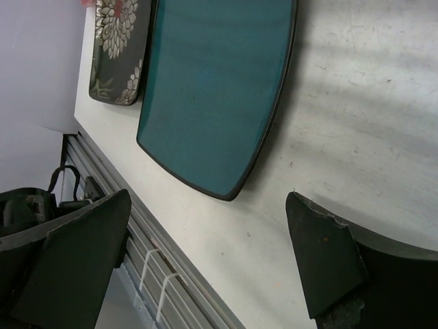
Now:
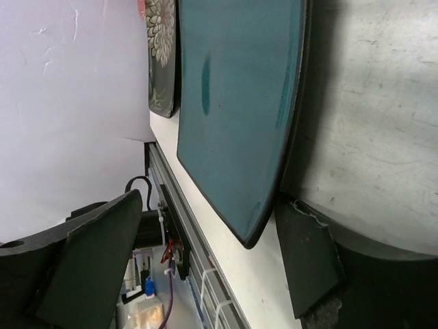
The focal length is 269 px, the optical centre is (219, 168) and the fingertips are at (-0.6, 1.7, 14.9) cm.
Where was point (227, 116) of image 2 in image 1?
[205, 108]
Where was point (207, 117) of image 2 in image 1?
[178, 106]
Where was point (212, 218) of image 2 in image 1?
[167, 197]
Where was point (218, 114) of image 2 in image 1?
[192, 104]
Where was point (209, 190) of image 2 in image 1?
[176, 168]
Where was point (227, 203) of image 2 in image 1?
[200, 175]
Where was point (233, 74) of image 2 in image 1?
[215, 75]
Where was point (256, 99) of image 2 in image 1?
[237, 95]
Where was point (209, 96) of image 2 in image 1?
[182, 89]
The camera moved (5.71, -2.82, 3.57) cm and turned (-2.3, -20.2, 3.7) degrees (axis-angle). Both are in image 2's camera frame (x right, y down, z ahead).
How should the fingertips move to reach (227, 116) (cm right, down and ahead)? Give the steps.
Same point in image 1: (205, 108)
Lens distortion: small
Without the rotation = (205, 108) rotated by (2.3, 20.2, -3.7) degrees = (298, 91)
Disparity in x = 298 - 227 = 71 px
Pixels from centre = 298 - 219 = 79 px
Depth = (focal length · move right - pixels from centre · move ahead) / disparity = (269 · 5.71 - 79 · 3.57) / 71 = (1535.99 - 282.03) / 71 = 1253.96 / 71 = 17.7 cm
Right of the camera = (x - centre x) · depth / focal length = (227 - 219) · 17.7 / 269 = 0.5 cm
Down from the camera = (y - centre y) · depth / focal length = (116 - 168) · 17.7 / 269 = -3.4 cm
From the fingertips = (right, down, depth) - fingertips = (0.5, -3.4, 17.7) - (-0.6, 1.7, 14.9) = (1.1, -5.1, 2.8) cm
Between the fingers? no
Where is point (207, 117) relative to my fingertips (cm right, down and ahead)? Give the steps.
Same point in image 1: (178, 106)
Lens distortion: small
Without the rotation = (178, 106) rotated by (2.3, 20.2, -3.7) degrees = (270, 94)
Disparity in x = 270 - 207 = 63 px
Pixels from centre = 270 - 219 = 51 px
Depth = (focal length · move right - pixels from centre · move ahead) / disparity = (269 · 5.71 - 51 · 3.57) / 63 = (1535.99 - 182.07) / 63 = 1353.92 / 63 = 21.5 cm
Right of the camera = (x - centre x) · depth / focal length = (207 - 219) · 21.5 / 269 = -1.0 cm
Down from the camera = (y - centre y) · depth / focal length = (117 - 168) · 21.5 / 269 = -4.1 cm
From the fingertips = (right, down, depth) - fingertips = (-1.0, -4.1, 21.5) - (-0.6, 1.7, 14.9) = (-0.4, -5.8, 6.6) cm
Between the fingers? no
